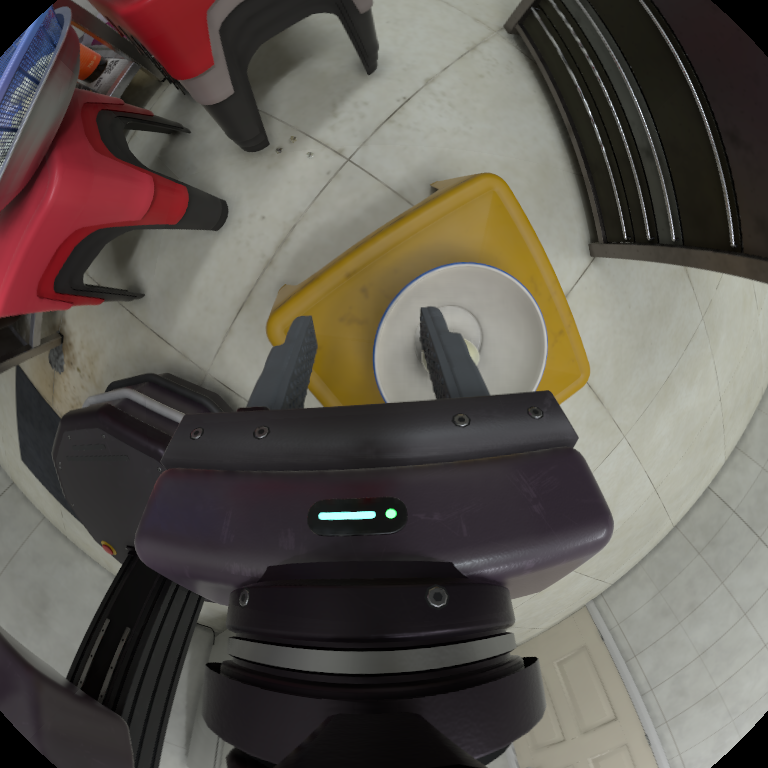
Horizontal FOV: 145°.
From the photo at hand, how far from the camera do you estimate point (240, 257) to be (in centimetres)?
48.5

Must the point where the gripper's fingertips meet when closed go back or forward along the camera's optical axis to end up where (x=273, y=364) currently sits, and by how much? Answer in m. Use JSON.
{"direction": "back", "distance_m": 0.042}

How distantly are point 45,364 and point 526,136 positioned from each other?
4.554ft

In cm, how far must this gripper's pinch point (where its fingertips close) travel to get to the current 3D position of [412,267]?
13.7

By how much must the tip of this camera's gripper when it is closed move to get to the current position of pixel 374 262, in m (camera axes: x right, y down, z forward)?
(0.000, -0.081, 0.104)

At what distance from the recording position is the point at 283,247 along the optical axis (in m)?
0.486

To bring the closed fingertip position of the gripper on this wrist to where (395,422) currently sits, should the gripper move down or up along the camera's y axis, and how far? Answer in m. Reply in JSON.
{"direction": "down", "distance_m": 0.040}

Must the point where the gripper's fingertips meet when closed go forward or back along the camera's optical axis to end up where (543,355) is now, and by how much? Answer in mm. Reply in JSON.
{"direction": "forward", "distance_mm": 75}

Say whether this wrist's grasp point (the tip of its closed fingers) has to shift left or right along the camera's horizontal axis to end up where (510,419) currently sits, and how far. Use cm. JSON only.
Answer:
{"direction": "right", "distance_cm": 4.1}

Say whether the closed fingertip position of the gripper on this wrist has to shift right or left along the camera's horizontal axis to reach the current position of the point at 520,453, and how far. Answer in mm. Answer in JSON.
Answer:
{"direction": "right", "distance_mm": 41}

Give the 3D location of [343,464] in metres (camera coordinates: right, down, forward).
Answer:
(-0.009, 0.018, 0.065)

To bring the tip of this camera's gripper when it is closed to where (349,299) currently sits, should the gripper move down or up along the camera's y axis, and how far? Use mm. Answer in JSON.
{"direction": "up", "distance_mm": 48}

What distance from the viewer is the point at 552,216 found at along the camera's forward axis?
48.1 cm

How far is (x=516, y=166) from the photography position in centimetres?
44.3

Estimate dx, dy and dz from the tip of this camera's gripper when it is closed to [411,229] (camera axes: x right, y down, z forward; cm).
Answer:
(3.4, -11.1, 9.3)

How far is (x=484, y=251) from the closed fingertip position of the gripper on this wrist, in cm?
17.7

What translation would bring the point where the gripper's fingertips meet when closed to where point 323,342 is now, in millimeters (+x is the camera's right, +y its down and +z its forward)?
(-50, -10, 129)

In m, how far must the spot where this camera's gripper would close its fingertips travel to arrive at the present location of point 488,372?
0.171

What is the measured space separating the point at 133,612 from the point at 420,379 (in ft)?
2.012

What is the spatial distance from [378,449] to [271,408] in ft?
0.160
